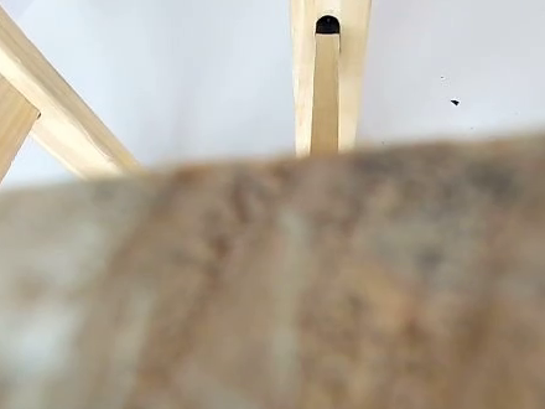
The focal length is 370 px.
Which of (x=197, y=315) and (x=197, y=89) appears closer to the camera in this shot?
(x=197, y=315)

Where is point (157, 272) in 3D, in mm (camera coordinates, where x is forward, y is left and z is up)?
(78, 23, -14)

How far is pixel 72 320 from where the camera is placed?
0.087 m

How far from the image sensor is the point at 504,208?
6.9 cm

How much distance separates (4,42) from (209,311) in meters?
0.138

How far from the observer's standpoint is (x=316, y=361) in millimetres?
64

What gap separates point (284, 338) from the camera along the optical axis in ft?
0.224

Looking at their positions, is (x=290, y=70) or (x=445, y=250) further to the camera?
(x=290, y=70)

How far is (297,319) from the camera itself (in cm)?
7.0

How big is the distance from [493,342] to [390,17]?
0.352 meters

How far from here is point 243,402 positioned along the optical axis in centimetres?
6.2

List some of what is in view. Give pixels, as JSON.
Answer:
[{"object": "crossbar", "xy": [326, 97]}]

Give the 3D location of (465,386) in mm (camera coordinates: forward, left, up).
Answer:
(44, -24, -22)

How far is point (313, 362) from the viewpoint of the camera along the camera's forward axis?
64 mm

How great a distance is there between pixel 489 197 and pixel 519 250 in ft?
0.046

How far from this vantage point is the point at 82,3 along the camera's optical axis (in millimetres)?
465

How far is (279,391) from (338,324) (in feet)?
0.051

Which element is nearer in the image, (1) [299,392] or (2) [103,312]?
(1) [299,392]
